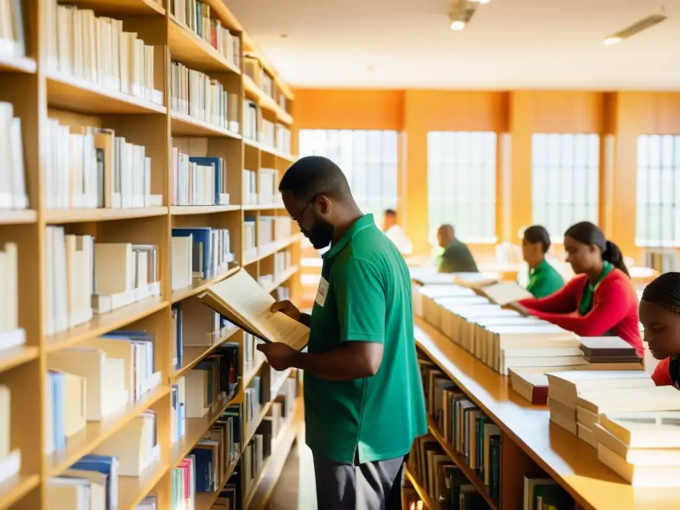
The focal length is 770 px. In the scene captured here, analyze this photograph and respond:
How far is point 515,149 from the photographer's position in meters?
11.5

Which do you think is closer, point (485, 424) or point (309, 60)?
point (485, 424)

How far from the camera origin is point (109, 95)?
229 centimetres

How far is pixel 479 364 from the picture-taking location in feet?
12.5

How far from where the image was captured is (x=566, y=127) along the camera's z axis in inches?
460

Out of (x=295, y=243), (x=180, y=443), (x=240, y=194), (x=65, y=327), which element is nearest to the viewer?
(x=65, y=327)

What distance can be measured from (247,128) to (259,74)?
2.85 ft

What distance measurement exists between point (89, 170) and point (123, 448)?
1010 mm

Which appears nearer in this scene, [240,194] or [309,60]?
[240,194]

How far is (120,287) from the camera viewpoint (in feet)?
8.12

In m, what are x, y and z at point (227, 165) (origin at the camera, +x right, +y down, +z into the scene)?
(-0.62, -0.49, 4.21)

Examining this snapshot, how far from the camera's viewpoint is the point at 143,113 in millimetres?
2801

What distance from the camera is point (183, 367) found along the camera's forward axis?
10.2ft

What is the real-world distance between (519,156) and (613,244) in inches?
286

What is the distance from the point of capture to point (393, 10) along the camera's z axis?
6535 millimetres

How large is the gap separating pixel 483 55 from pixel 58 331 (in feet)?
24.6

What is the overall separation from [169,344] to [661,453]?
5.55 ft

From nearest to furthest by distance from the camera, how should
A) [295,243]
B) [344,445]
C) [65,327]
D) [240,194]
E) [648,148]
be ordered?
[65,327] < [344,445] < [240,194] < [295,243] < [648,148]

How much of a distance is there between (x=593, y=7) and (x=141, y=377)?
5.40 m

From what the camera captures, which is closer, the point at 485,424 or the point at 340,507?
the point at 340,507

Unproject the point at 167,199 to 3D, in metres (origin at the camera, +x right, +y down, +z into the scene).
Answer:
(-0.64, -0.20, 2.84)

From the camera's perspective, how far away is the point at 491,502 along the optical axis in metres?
3.15

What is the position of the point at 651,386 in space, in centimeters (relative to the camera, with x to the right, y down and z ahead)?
(103, 43, 254)
